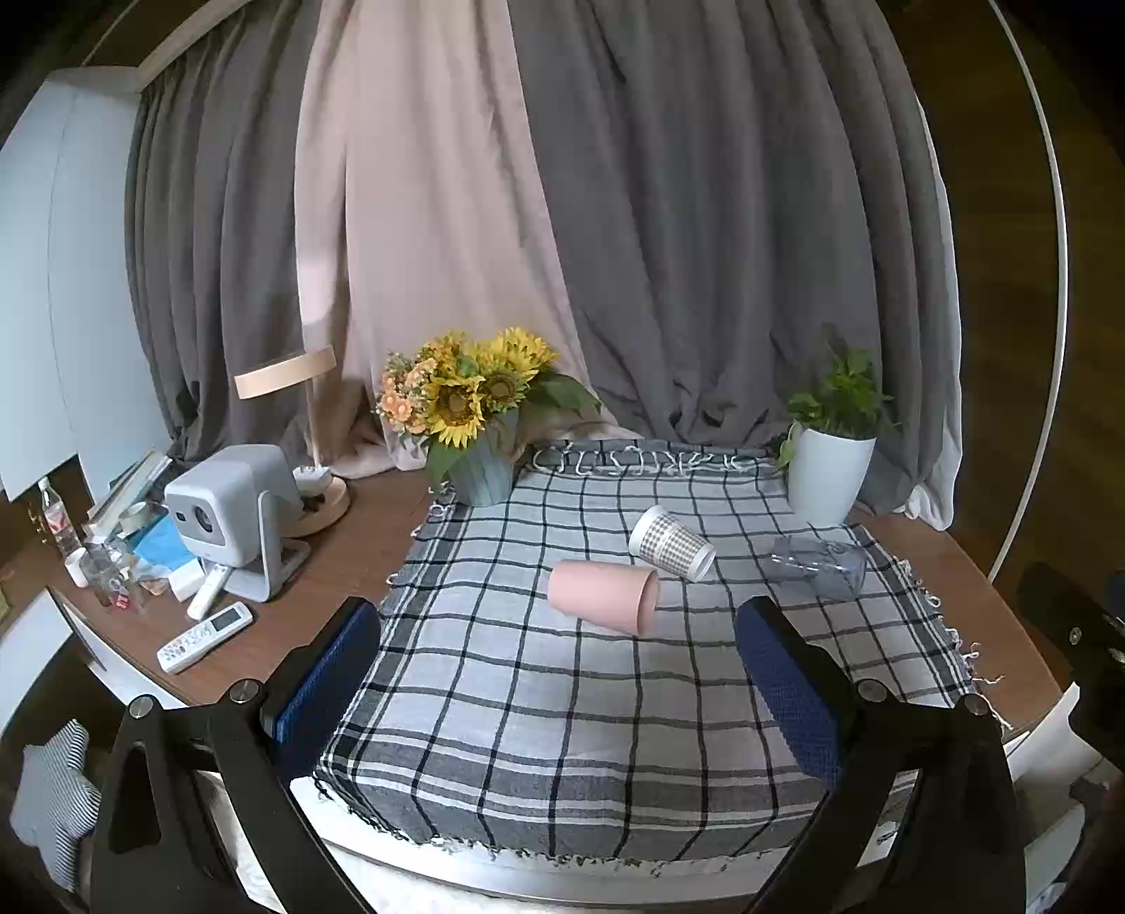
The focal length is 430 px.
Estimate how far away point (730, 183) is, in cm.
50.5
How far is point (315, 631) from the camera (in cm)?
44.5
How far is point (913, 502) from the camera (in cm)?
56.8
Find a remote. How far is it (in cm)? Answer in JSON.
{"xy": [204, 639], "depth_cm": 38.3}
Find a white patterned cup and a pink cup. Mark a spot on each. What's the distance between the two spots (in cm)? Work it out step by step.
White patterned cup: at (661, 541), depth ≈ 50.6 cm
Pink cup: at (611, 595), depth ≈ 41.7 cm
Gap across the image ≈ 8.3 cm
Depth gap = 50.6 - 41.7 = 8.9 cm
Total distance = √(gap across the image² + depth gap²) = √(8.3² + 8.9²) = 12.2 cm
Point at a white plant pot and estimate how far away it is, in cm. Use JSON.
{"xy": [830, 467], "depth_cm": 53.4}
